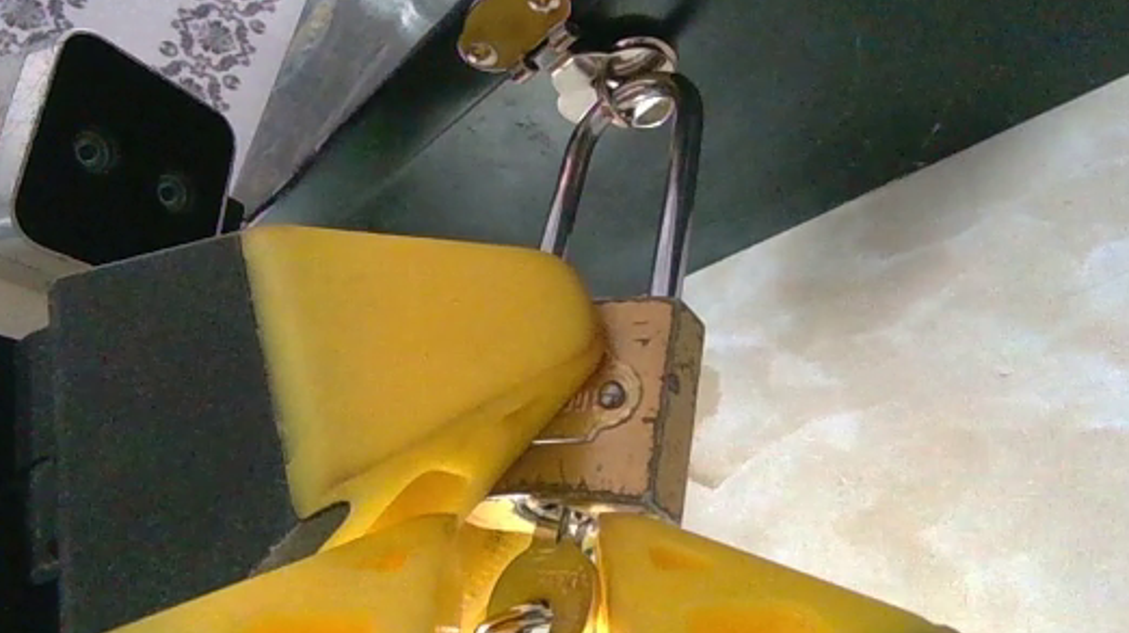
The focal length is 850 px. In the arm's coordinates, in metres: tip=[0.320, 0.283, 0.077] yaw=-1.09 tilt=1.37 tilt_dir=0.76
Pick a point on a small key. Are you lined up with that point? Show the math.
Small key: pixel (546, 593)
Where the gripper would land if it went straight down: (529, 557)
Offset right in the image ≈ -0.001 m
Offset up in the image ≈ -0.003 m
Image right, in the arm's axes = (cos(yaw), sin(yaw)) = (cos(-1.09), sin(-1.09)) = (0.462, -0.887)
Image up, in the arm's axes = (-sin(yaw), cos(yaw)) = (0.887, 0.462)
Move = offset right * image right + offset up * image up = -0.001 * (0.462, -0.887) + (-0.003) * (0.887, 0.462) = (-0.003, 0.000) m
Goal = tip + move = (0.320, 0.283) + (-0.003, 0.000) = (0.317, 0.283) m
Distance to move = sqrt((-0.003)^2 + 0.000^2) = 0.003 m
Lined up (within 0.02 m)? 0.003 < 0.02, so yes
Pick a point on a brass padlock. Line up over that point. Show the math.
Brass padlock: pixel (649, 400)
Where the gripper would land if it went straight down: (529, 557)
Offset right in the image ≈ 0.017 m
Offset up in the image ≈ 0.014 m
Image right, in the arm's axes = (cos(yaw), sin(yaw)) = (cos(-1.09), sin(-1.09)) = (0.462, -0.887)
Image up, in the arm's axes = (-sin(yaw), cos(yaw)) = (0.887, 0.462)
Move = offset right * image right + offset up * image up = 0.017 * (0.462, -0.887) + 0.014 * (0.887, 0.462) = (0.020, -0.009) m
Goal = tip + move = (0.320, 0.283) + (0.020, -0.009) = (0.340, 0.274) m
Distance to move = sqrt(0.020^2 + (-0.009)^2) = 0.022 m
Already lined up (within 0.02 m)? 0.022 >= 0.02, so no
